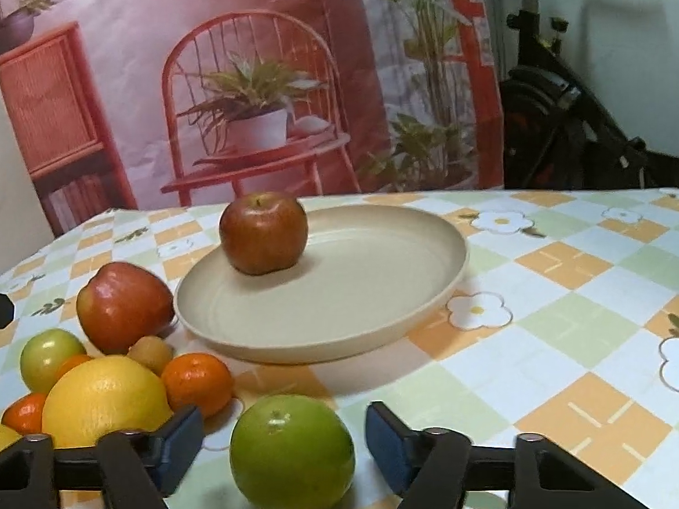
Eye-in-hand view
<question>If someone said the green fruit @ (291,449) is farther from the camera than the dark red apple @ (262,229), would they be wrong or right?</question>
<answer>wrong</answer>
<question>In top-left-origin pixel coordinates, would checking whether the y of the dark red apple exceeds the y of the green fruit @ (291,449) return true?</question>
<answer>no</answer>
